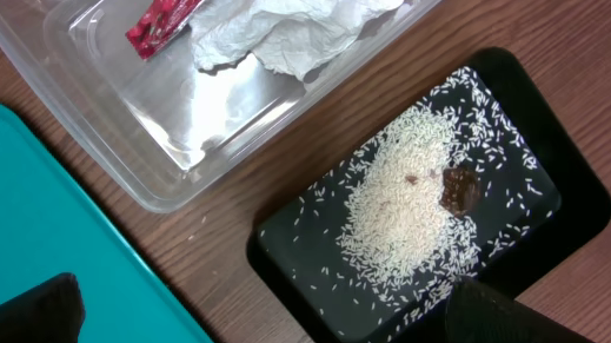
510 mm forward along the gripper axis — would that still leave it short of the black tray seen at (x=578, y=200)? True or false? False
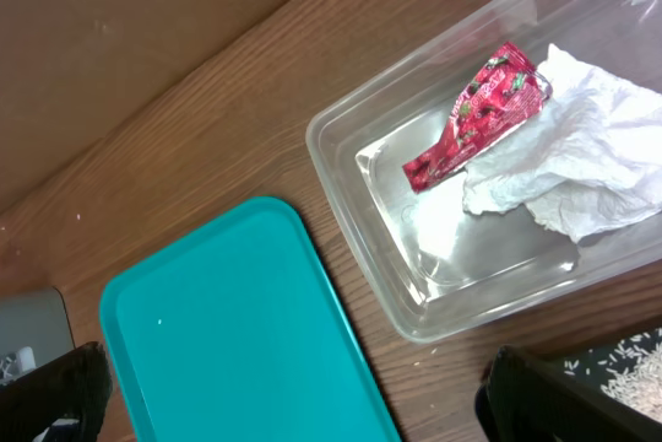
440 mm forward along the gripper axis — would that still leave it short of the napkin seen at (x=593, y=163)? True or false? False
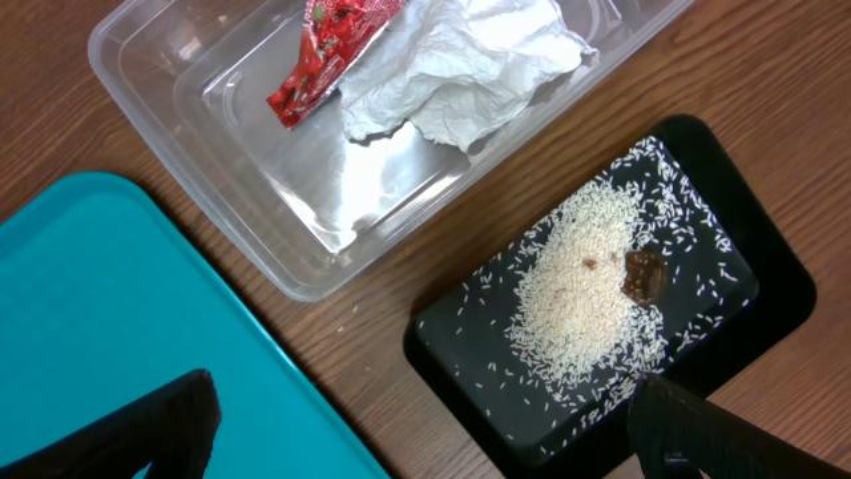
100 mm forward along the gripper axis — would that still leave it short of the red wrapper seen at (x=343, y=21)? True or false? True
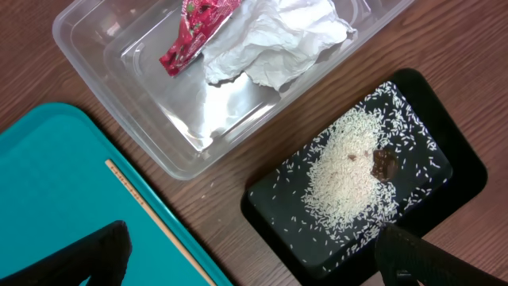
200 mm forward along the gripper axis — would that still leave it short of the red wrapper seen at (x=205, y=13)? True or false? True
